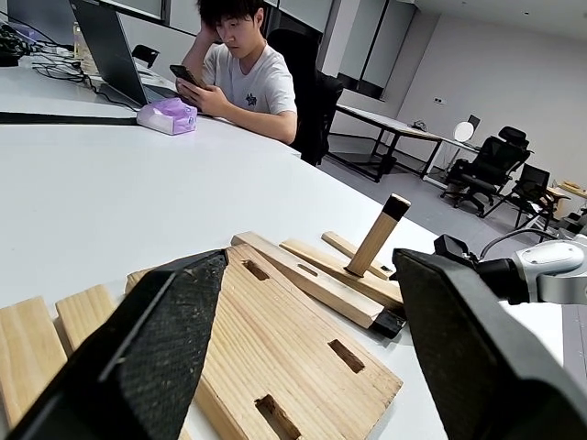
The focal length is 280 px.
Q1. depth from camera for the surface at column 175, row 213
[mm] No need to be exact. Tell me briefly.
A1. 405 mm, roughly.

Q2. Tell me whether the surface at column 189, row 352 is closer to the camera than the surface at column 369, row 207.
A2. yes

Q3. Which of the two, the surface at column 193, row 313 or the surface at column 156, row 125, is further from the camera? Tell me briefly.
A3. The surface at column 156, row 125 is more distant.

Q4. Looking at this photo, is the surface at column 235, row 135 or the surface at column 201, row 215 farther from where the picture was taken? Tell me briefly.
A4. It would be the surface at column 235, row 135.

